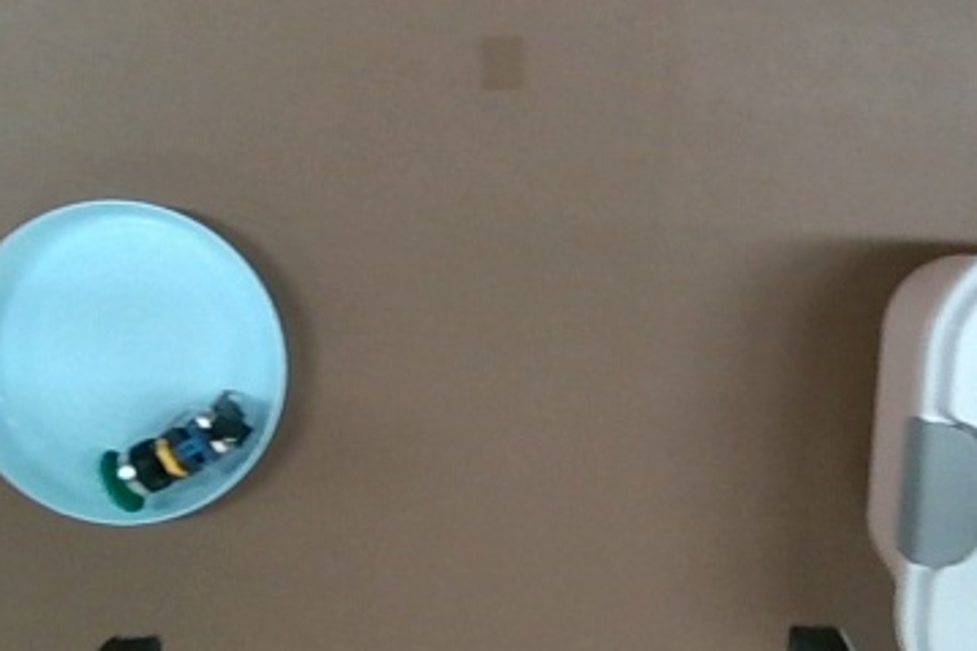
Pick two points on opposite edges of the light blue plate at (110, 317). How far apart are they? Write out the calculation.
Actual size ~ 18.1 cm
Edge pixels: (119, 202), (119, 524)
Size in pixels = 524 - 202 = 322 px
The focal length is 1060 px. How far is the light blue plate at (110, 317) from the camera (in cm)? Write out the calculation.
Depth = focal length * actual size / size in pixels = 1060 * 18.1 / 322 = 59.6 cm
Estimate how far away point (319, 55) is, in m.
0.593
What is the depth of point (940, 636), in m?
0.475
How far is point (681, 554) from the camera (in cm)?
62.6
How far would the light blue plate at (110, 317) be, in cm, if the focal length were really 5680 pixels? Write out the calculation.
Depth = focal length * actual size / size in pixels = 5680 * 18.1 / 322 = 319.3 cm
